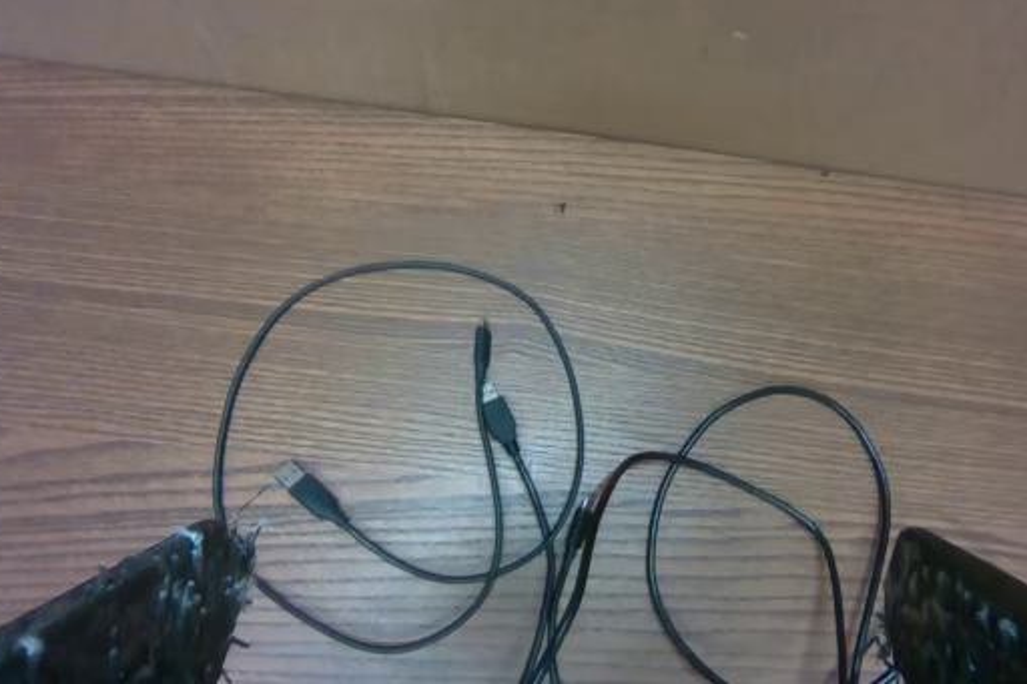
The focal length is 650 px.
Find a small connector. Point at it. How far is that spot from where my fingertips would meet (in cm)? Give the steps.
Where the fingertips would meet: pixel (572, 558), depth ~ 9.5 cm
Small connector: pixel (309, 492), depth ~ 37.8 cm
Ahead = object depth - fingertip depth = 37.8 - 9.5 = 28.3 cm
Right of the fingertips ~ -15.4 cm
Down from the fingertips ~ 6.6 cm
Straight-line distance = sqrt(ahead**2 + right**2 + down**2) = sqrt(28.3**2 + (-15.4)**2 + 6.6**2) = 32.9 cm
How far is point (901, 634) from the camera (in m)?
0.092
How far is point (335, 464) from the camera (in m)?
0.388
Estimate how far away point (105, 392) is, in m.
0.392
